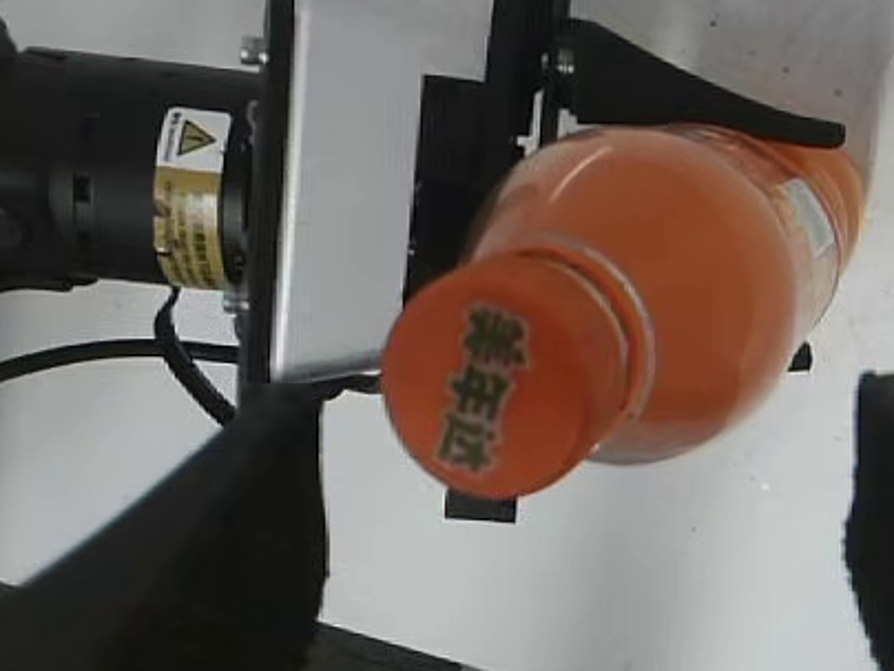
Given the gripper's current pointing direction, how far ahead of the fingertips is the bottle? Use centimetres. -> 4.2 cm.
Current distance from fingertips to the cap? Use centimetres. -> 1.8 cm.
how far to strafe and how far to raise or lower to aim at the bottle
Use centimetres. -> Right: 0.9 cm; up: 0.2 cm.
